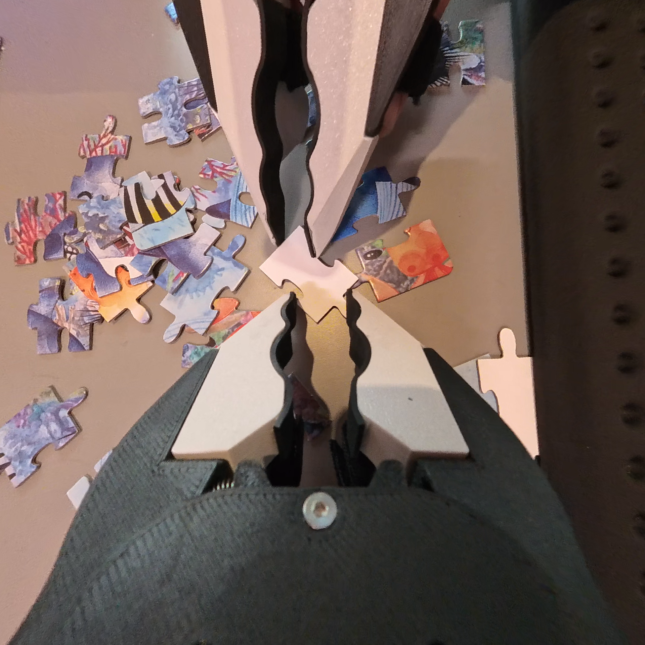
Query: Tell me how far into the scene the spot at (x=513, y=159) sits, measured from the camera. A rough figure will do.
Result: Looks like 16 centimetres.
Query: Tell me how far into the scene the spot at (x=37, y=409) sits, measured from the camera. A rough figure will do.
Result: Looks like 16 centimetres.
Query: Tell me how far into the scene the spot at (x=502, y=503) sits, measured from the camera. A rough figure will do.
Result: Looks like 5 centimetres.
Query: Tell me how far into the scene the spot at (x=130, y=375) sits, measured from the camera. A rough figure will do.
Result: Looks like 16 centimetres.
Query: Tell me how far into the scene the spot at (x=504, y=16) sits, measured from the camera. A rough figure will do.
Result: Looks like 17 centimetres.
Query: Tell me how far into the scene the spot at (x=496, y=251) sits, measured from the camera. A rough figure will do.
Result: Looks like 15 centimetres.
